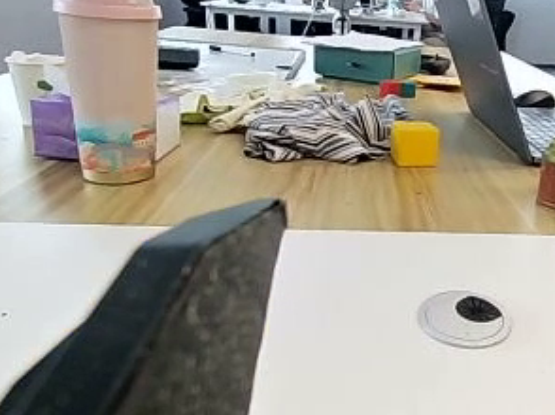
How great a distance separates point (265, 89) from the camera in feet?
2.736

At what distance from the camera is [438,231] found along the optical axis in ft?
1.529

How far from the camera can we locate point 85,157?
0.559m

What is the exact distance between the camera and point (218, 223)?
0.082m

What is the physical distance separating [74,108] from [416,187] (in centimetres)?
32.3

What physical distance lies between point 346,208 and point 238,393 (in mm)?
428

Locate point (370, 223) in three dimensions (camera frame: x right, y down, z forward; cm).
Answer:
(7.8, 1.4, 48.0)

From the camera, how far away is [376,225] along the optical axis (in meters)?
0.481

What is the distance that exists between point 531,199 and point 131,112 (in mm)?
387

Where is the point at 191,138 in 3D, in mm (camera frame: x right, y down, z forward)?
(-95, -80, 686)

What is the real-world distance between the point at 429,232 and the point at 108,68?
12.38 inches

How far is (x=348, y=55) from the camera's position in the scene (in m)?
1.082

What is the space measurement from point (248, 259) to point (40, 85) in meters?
0.655

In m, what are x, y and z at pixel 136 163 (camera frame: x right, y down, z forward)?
(-0.125, -0.042, 0.565)

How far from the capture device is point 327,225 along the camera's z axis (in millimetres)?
479

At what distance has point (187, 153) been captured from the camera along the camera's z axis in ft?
2.088

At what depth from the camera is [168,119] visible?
638 mm
